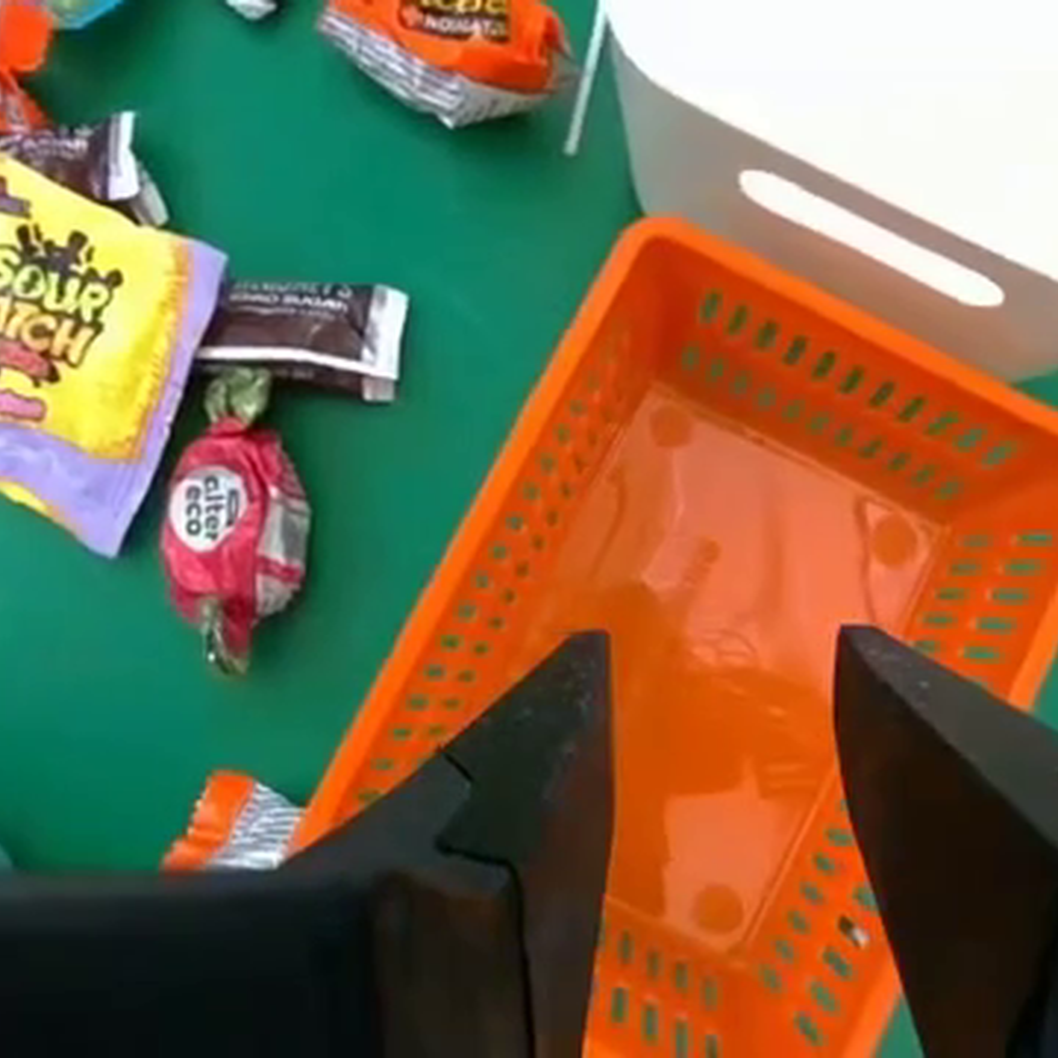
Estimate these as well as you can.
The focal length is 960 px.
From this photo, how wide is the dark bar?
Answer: around 2.6 cm
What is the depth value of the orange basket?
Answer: around 24.4 cm
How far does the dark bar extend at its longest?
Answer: around 4.5 cm
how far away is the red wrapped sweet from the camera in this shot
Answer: around 22.3 cm
